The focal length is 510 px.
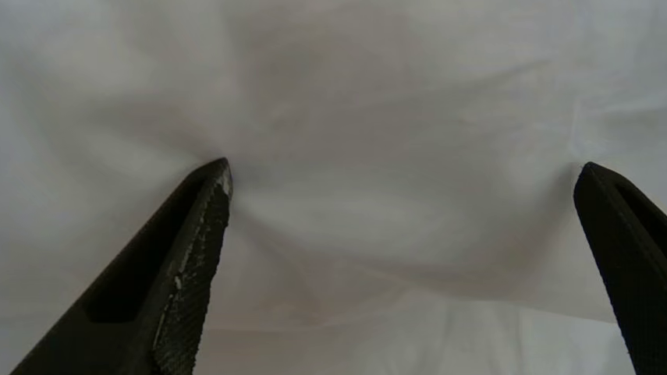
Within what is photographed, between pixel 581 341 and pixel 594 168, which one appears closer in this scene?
pixel 594 168

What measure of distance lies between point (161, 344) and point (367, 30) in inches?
2.88

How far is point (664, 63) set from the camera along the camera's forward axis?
0.11 metres

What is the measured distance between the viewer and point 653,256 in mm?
92

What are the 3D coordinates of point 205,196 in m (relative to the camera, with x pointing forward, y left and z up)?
(0.113, 0.028, -0.002)

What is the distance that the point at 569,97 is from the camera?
0.375 feet

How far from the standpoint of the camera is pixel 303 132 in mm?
121

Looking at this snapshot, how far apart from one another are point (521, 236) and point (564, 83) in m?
0.05

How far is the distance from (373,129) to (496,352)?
4.65 inches

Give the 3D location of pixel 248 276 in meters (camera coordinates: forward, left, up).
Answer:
(0.154, 0.025, -0.027)

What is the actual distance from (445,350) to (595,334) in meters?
0.07

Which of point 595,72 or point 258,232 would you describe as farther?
point 258,232

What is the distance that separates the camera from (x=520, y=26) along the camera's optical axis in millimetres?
107

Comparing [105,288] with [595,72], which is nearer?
[105,288]

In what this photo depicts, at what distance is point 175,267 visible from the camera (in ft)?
0.31

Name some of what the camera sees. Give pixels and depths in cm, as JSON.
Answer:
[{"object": "puffy duvet", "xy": [390, 69], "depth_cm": 11.2}]

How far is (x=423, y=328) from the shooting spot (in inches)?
7.56

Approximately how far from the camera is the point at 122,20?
0.357 ft
